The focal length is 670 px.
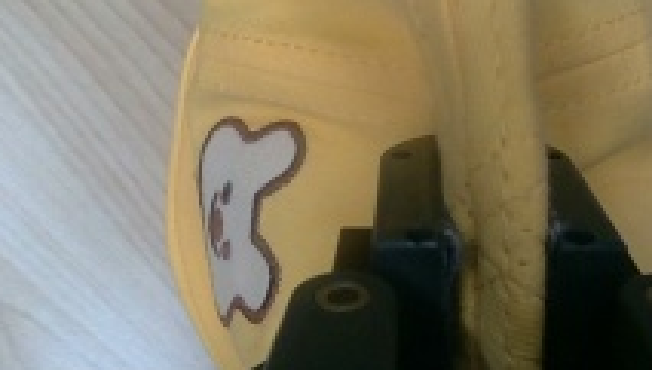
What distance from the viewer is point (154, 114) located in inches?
9.77

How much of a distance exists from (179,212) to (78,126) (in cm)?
4.8

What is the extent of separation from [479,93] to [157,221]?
0.603 ft

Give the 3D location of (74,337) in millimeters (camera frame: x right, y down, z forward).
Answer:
(-85, 53, 242)

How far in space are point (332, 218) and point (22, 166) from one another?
0.155 meters

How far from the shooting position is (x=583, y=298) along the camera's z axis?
76 millimetres

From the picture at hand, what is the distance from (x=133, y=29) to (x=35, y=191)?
67mm

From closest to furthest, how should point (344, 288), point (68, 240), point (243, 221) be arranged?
point (344, 288)
point (243, 221)
point (68, 240)

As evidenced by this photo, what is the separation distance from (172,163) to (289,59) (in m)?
0.107

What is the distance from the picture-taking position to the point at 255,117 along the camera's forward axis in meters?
0.149

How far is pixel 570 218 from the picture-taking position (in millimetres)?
80

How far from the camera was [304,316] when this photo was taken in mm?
71

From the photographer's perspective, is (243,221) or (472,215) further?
(243,221)

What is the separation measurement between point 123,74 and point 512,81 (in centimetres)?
19.5

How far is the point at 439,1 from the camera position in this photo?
0.269 ft

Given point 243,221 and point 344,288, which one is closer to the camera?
point 344,288

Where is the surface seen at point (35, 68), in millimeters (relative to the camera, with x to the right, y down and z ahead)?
(-102, -42, 247)

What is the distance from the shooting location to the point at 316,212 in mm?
134

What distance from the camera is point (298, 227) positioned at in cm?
13.6

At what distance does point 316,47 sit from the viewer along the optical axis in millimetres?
135

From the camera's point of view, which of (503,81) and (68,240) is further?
(68,240)

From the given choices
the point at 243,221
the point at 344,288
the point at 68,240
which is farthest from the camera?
the point at 68,240

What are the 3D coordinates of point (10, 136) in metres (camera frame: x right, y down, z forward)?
(-0.109, -0.017, 0.246)
